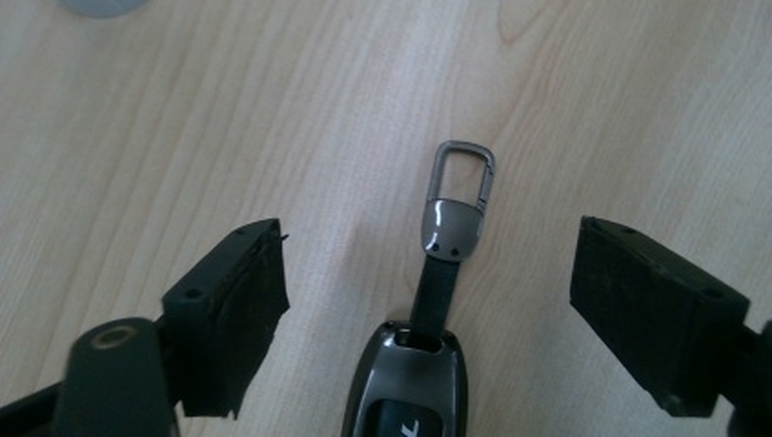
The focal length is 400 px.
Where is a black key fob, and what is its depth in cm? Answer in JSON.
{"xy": [408, 386], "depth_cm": 13.0}
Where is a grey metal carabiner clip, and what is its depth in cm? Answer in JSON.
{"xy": [452, 232], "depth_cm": 13.7}
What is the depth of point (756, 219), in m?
0.134
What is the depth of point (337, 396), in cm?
15.0
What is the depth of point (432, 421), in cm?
12.9
